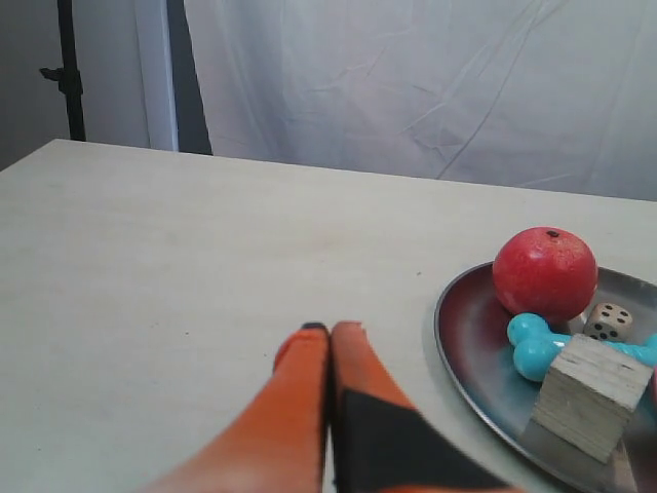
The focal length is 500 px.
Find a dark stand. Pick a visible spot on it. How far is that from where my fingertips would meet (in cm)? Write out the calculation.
Where the fingertips would meet: pixel (333, 358), depth ≈ 12.0 cm
Dark stand: pixel (70, 72), depth ≈ 73.5 cm
Ahead = object depth − fingertip depth = 73.5 − 12.0 = 61.5 cm
Right of the fingertips ≈ -37.1 cm
Down from the fingertips ≈ -25.0 cm
Total distance = √(ahead² + right² + down²) = √(61.5² + (-37.1)² + (-25.0)²) = 76.1 cm
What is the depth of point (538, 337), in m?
0.39
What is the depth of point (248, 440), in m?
0.07
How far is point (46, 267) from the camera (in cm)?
46.0
